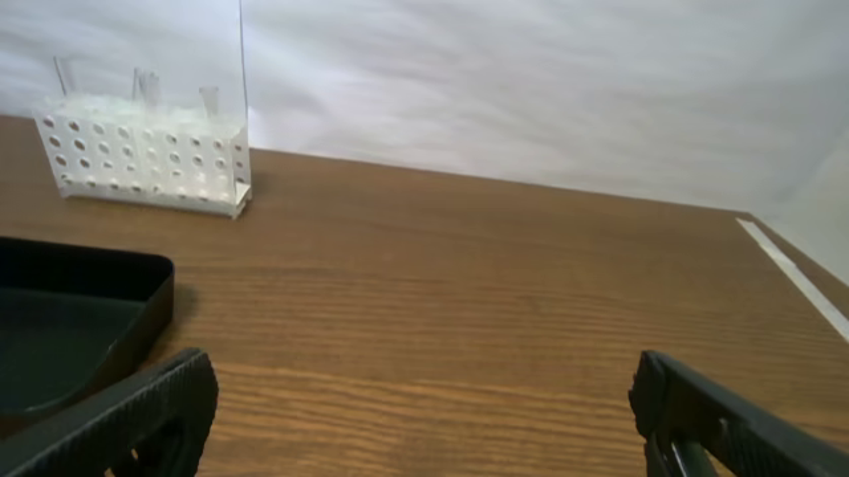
Query: Approach-axis distance from fingertips to the rack @ (143,151), please. Measure in cm. A rough figure will do.
Result: 31 cm.
Query: how much further forward from the jaw tips to the tray @ (73,318)
Measure in cm. A rough figure will do.
Result: 14 cm.
Query: What's the lateral misalignment of the tray @ (73,318) relative to the jaws? Measure in cm. A rough figure will do.
Result: 26 cm to the left.
Query: Give the lateral move that would center the gripper on the rack @ (143,151). Measure in cm. A rough figure will do.
Result: 29 cm to the left.
